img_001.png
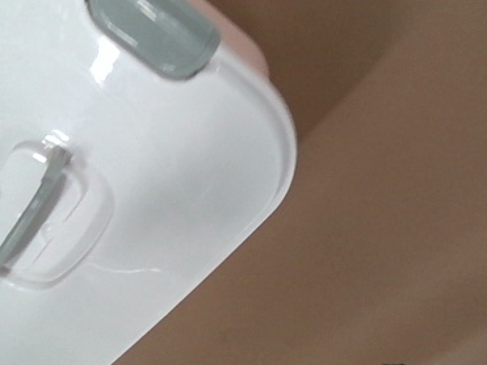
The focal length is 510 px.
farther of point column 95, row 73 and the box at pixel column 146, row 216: the box at pixel column 146, row 216
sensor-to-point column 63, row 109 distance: 29.0 cm
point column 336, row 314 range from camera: 55.0 cm
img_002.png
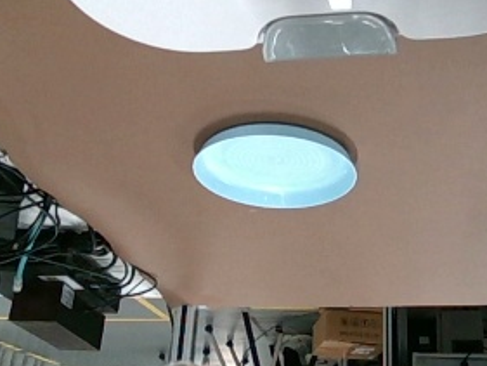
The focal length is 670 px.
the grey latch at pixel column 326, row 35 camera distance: 31.3 cm
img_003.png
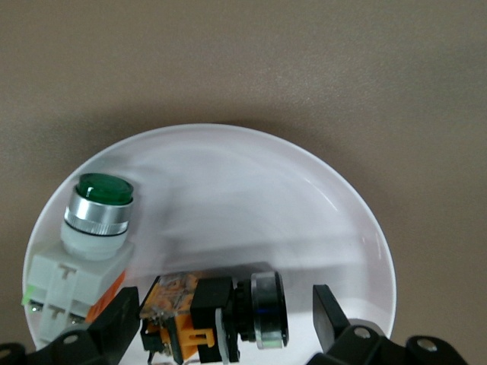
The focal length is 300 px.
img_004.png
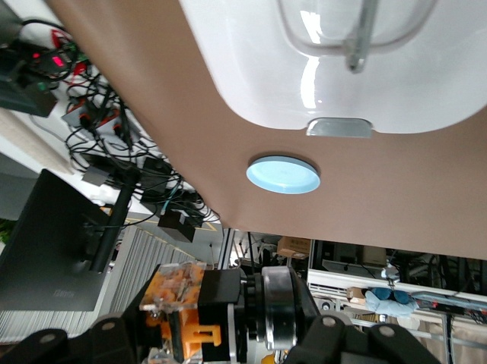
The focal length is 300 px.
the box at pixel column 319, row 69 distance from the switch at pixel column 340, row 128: 7.7 cm
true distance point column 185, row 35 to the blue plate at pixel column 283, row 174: 43.2 cm
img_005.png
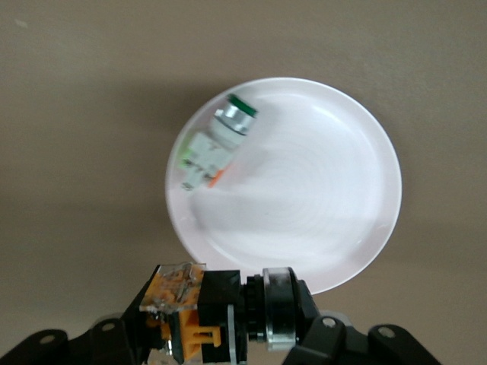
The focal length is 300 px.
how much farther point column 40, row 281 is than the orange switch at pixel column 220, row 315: 20.3 cm
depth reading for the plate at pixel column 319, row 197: 24.8 cm
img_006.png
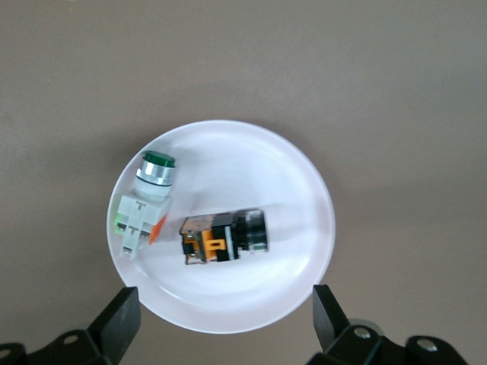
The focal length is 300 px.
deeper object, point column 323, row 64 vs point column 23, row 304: point column 23, row 304
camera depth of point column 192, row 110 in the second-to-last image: 24.3 cm
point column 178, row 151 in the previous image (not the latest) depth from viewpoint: 22.9 cm
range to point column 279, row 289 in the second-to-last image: 12.4 cm
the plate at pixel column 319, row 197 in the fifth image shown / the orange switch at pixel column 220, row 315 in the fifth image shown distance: 15.8 cm
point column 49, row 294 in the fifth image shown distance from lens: 32.0 cm
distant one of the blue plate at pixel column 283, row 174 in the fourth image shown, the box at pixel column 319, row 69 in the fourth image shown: the blue plate
